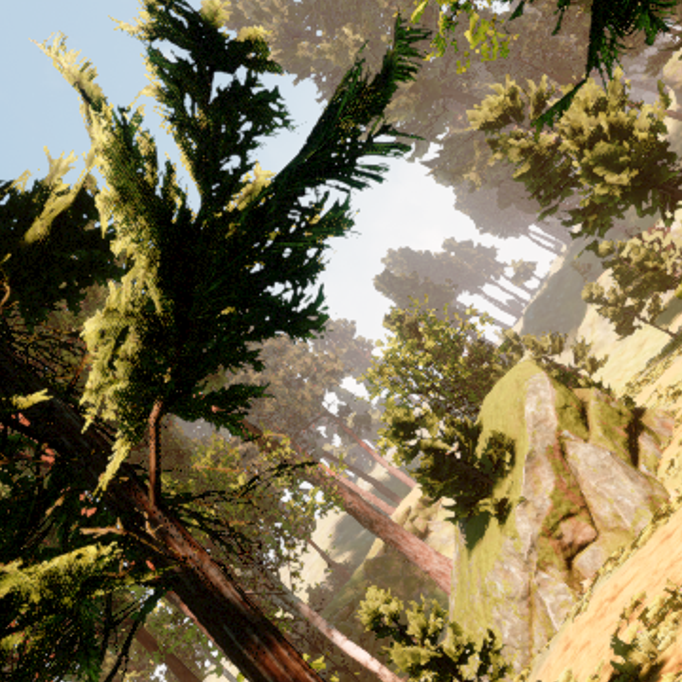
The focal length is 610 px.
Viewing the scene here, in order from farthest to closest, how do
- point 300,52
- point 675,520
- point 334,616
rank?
point 300,52, point 334,616, point 675,520

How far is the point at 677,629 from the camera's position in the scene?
7.77 meters

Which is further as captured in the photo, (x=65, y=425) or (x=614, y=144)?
(x=614, y=144)

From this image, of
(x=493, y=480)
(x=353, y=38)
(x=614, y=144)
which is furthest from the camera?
(x=353, y=38)

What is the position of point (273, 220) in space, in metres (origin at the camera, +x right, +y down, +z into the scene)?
(-0.44, -0.78, 3.82)

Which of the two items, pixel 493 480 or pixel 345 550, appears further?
pixel 345 550

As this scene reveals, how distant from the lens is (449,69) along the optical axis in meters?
75.8

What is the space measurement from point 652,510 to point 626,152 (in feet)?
49.6

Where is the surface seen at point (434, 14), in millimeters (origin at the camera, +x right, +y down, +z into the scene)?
(10234, -36844, 67744)

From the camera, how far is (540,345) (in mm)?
40962

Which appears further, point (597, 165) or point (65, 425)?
point (597, 165)

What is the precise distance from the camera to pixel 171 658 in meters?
33.1

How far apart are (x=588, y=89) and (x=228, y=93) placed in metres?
26.4

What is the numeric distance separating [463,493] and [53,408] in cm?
1803

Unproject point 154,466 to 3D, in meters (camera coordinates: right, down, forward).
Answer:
(-1.40, 0.92, 4.43)

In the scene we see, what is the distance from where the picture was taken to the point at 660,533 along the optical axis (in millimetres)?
12955

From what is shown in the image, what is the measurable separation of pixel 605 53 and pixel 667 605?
26.7 ft

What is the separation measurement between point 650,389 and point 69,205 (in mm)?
23187

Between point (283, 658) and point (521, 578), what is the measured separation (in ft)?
43.2

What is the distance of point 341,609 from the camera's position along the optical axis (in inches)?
1852

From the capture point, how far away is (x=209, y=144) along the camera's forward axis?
3561 mm

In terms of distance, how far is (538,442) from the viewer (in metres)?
16.7

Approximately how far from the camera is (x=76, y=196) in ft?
21.5
